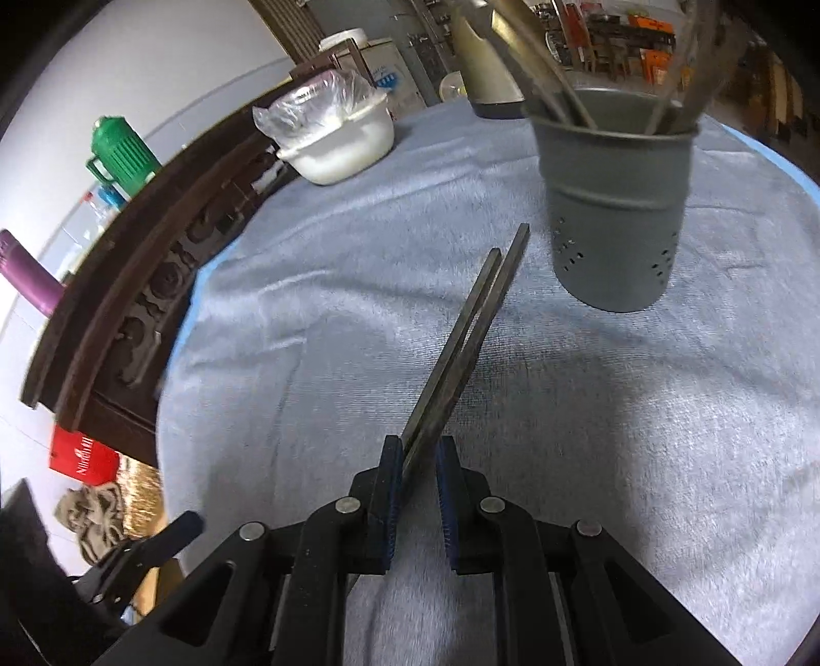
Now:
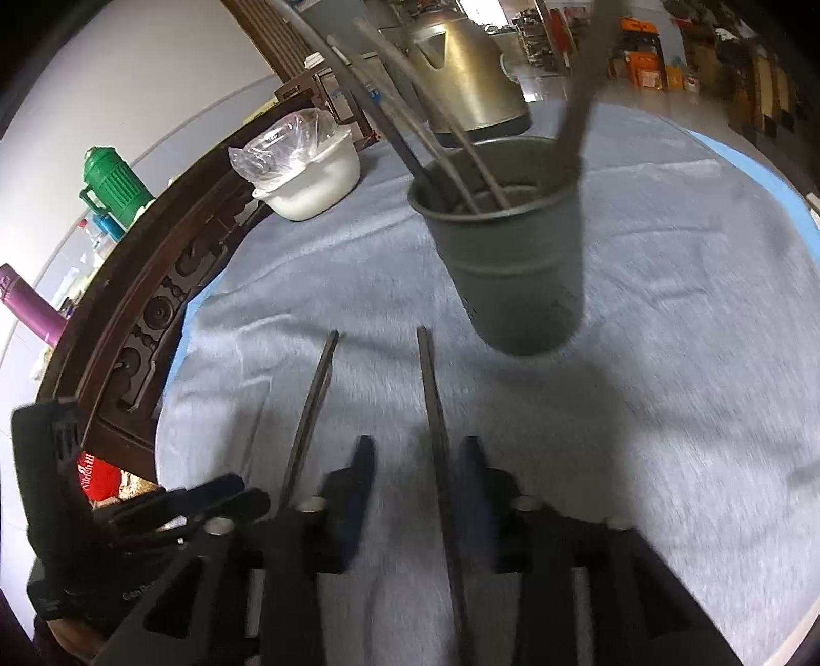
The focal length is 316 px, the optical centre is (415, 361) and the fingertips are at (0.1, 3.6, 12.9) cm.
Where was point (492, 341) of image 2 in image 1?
[581, 294]
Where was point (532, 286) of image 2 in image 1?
[646, 226]
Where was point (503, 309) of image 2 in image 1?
[610, 249]
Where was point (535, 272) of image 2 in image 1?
[650, 210]
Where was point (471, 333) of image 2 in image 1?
[557, 287]
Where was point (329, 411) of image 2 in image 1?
[386, 375]
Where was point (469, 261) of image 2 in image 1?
[581, 186]
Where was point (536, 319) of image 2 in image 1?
[642, 268]
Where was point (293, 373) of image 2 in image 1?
[335, 333]
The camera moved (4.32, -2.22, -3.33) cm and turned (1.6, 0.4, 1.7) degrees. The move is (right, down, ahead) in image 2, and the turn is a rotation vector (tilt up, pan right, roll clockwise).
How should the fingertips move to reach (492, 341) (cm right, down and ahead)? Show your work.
Same point in image 1: (581, 294)
Lens distortion: too large to triangulate
Depth by eye ~ 17.9 cm
Right of the camera ~ 4.5 cm
Down from the camera ~ -1.2 cm
From the fingertips = (right, down, depth) - fingertips = (4.5, -1.2, 17.9) - (0.1, 3.6, 12.9) = (4.4, -4.8, 5.0) cm
Would closing now pinch that exact spot? no
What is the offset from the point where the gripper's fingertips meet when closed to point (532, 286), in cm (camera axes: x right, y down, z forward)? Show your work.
Same point in image 1: (646, 226)
Lens distortion: too large to triangulate
Depth by eye ~ 12.6 cm
Right of the camera ~ 5.0 cm
Down from the camera ~ -3.2 cm
From the fingertips = (right, down, depth) - fingertips = (5.0, -3.2, 12.6) - (0.1, 3.6, 12.9) = (4.9, -6.8, -0.3) cm
Would closing now pinch that exact spot? no
